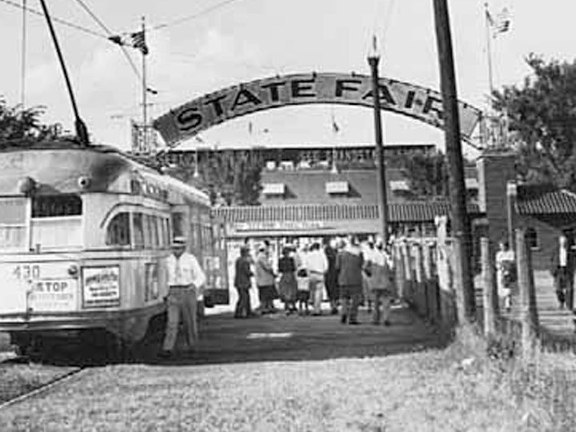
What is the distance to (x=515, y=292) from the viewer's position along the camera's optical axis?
2722 centimetres

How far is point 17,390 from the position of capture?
14664 mm

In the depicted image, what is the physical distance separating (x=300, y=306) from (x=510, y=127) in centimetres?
3401

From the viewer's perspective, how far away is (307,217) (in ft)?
258

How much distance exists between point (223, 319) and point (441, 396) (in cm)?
1647

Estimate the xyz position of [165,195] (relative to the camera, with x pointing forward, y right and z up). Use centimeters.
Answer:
(2079, -201, 34)

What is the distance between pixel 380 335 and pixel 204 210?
7.19 metres

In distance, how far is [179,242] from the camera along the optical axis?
2034cm

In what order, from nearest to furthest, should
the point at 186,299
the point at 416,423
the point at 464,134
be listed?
the point at 416,423, the point at 186,299, the point at 464,134

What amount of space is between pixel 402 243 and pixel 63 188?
19.2 metres

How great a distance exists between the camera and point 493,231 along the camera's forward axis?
54838mm

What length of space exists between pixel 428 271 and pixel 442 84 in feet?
20.1

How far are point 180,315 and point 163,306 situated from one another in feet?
2.46

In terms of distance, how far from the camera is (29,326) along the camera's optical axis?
55.4 feet

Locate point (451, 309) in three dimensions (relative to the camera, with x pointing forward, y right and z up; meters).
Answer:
(20.93, 2.69, -1.54)

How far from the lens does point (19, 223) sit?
17.3 metres

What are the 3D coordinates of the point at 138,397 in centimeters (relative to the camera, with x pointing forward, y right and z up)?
(1351, -160, -193)

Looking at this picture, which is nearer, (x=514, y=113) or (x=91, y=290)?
(x=91, y=290)

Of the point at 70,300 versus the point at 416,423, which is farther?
the point at 70,300

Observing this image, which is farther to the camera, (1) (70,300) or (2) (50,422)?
(1) (70,300)

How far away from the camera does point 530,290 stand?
14326 mm

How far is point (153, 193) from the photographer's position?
19381 mm

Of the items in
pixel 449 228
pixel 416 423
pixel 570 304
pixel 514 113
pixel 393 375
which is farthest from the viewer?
pixel 514 113
